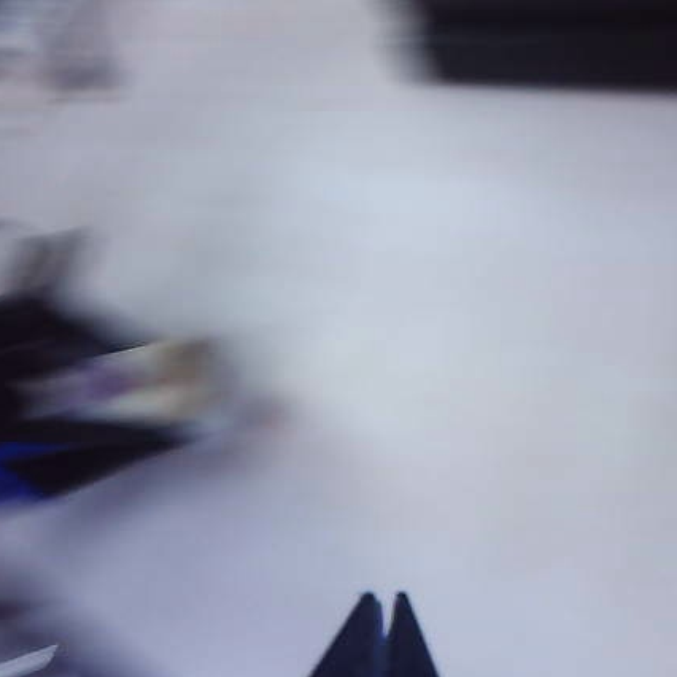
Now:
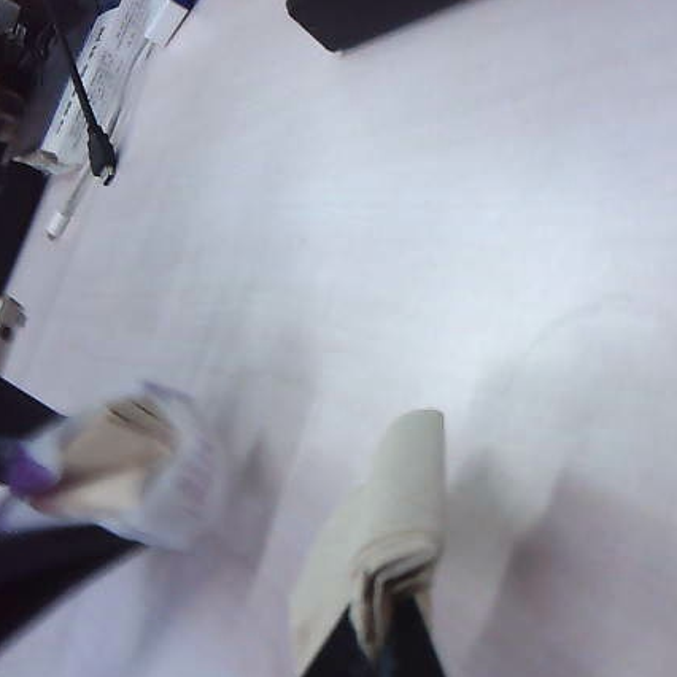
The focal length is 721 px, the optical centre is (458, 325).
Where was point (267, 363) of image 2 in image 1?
[350, 306]
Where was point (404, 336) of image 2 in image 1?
[502, 308]
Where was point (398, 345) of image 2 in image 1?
[496, 314]
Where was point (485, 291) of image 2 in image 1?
[578, 290]
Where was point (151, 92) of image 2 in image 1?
[154, 29]
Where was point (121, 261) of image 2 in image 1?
[123, 182]
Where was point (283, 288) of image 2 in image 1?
[365, 251]
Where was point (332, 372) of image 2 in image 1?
[427, 323]
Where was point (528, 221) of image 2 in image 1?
[615, 252]
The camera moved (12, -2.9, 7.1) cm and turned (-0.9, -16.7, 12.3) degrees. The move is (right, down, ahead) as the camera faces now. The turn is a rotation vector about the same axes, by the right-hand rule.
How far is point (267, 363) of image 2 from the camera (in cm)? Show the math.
In image 1: (350, 306)
Lens distortion: small
Without the rotation = (350, 306) rotated by (0.9, 16.7, -12.3) degrees = (557, 296)
Disparity in x = 557 - 267 = 290 px
Pixels from centre = 557 - 458 = 99 px
Depth = (focal length * move right - pixels from centre * move ahead) / disparity = (721 * 12 - 99 * 7.1) / 290 = (8652 - 702.9) / 290 = 7949.1 / 290 = 27.4 cm
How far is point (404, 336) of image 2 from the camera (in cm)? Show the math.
In image 1: (502, 308)
Lens distortion: small
Without the rotation = (502, 308) rotated by (0.9, 16.7, -12.3) degrees = (715, 262)
Disparity in x = 715 - 404 = 311 px
Pixels from centre = 715 - 458 = 257 px
Depth = (focal length * move right - pixels from centre * move ahead) / disparity = (721 * 12 - 257 * 7.1) / 311 = (8652 - 1824.7) / 311 = 6827.3 / 311 = 22.0 cm
